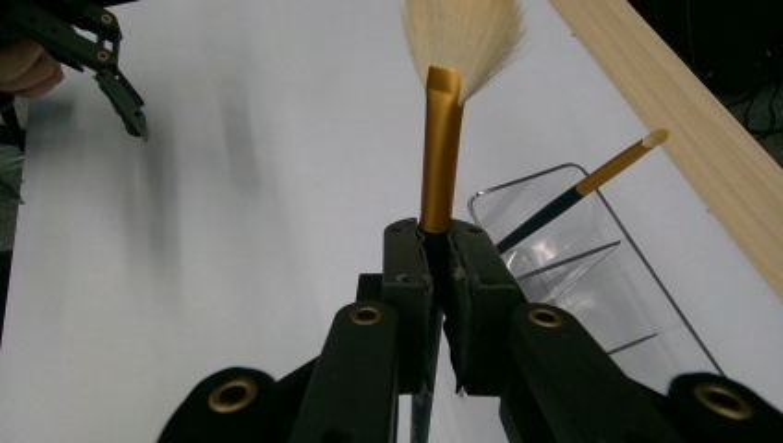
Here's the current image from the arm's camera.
In an unmirrored copy of the camera image, which side of the gold ferrule @ (444, 109) would the brush @ (643, 146) appear on: right or left?
A: left
B: right

B: right

Would a depth camera at this viewpoint give the brush @ (643, 146) a lesser depth reading than the gold ferrule @ (444, 109)?
A: yes
B: no

B: no

Which horizontal direction in the image must a gripper holding the brush @ (643, 146) go to deliver it to the gold ferrule @ (444, 109), left or right?
A: left
B: right

A: left

In a camera coordinate system whose z axis points into the scene, would the gold ferrule @ (444, 109) sit at a higher z than the brush @ (643, 146)?
A: no
B: yes

A: no

